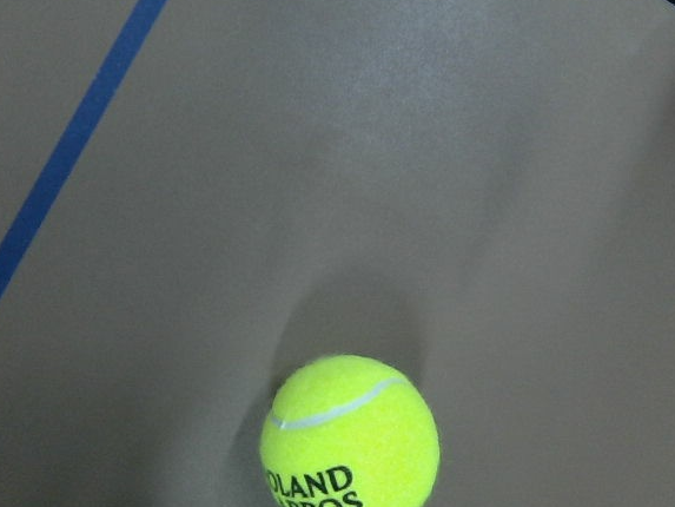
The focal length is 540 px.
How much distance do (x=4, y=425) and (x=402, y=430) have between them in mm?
164

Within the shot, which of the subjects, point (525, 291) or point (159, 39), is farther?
point (525, 291)

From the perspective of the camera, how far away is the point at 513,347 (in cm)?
26.1

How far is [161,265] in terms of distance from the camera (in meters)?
0.234

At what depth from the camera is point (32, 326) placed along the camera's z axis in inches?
8.90

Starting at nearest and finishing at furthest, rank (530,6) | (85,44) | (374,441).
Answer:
1. (374,441)
2. (85,44)
3. (530,6)

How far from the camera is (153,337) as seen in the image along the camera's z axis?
234 mm

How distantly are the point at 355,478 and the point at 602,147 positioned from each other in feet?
0.649

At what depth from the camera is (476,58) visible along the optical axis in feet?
0.834

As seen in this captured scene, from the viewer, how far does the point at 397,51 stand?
0.814 feet

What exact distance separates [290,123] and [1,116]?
11.8 cm

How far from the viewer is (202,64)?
0.768 ft

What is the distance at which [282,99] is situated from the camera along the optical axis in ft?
0.788

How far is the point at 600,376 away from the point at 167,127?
0.236 m

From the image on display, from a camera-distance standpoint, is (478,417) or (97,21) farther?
(478,417)

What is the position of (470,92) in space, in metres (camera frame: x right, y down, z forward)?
(0.063, -0.076, 0.254)

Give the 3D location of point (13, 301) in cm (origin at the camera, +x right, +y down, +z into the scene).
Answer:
(-13.3, 2.0, 22.5)

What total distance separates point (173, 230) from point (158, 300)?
1.20 inches

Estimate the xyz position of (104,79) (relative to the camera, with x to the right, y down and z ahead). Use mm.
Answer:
(-98, -73, 228)

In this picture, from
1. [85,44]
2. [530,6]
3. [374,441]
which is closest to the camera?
[374,441]

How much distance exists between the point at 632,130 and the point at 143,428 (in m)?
0.270

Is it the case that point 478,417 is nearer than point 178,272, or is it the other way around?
point 178,272

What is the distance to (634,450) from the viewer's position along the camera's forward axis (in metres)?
0.274
